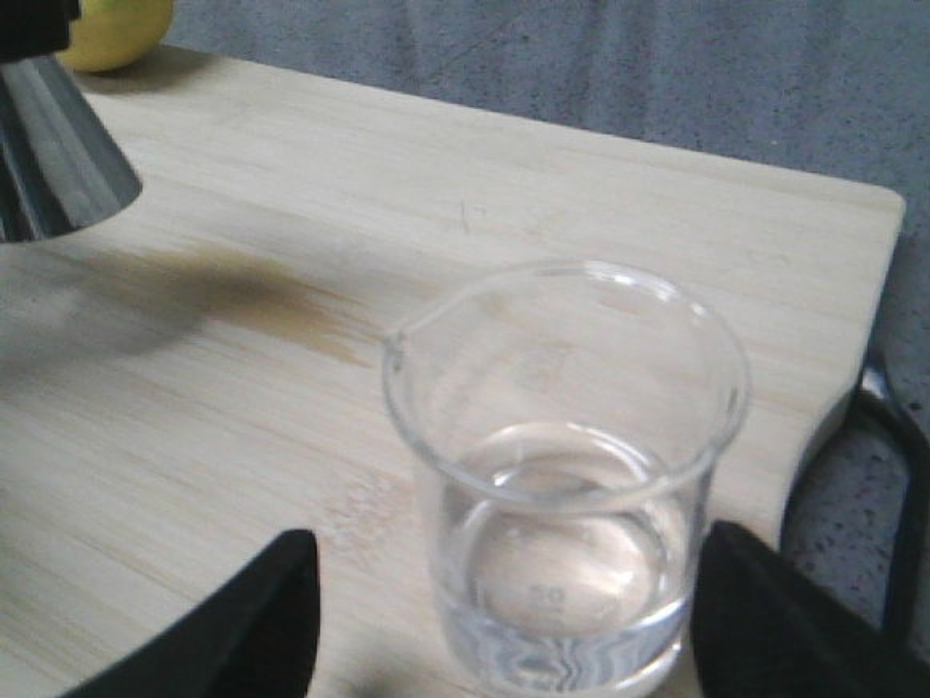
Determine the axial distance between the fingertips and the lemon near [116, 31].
24.4 centimetres.

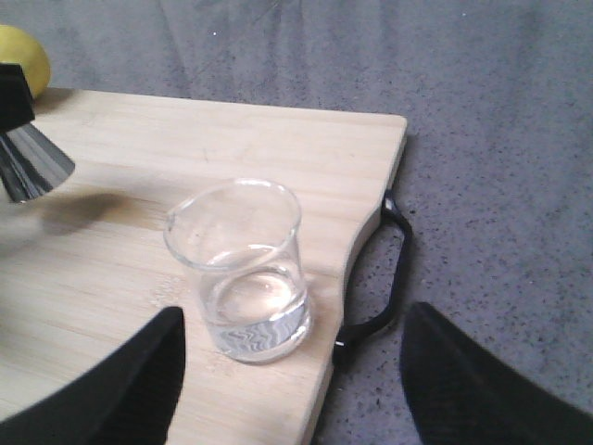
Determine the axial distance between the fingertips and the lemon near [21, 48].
28.2 centimetres.

